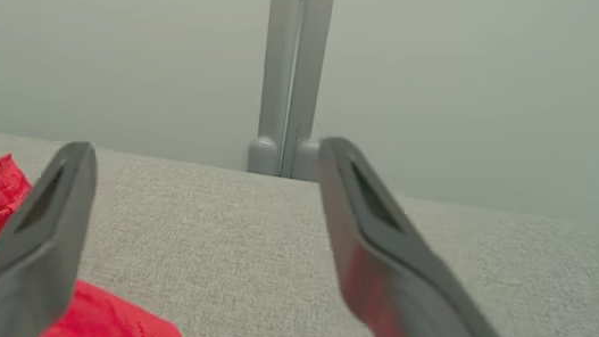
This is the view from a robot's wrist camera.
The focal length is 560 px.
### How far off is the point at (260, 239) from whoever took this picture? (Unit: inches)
14.2in

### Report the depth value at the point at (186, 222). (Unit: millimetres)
362mm

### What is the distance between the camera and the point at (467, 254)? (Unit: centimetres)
39.2cm

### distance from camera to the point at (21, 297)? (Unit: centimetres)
7.4cm

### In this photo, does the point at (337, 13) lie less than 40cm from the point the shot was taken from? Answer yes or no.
no

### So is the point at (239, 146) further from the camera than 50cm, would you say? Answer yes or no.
yes

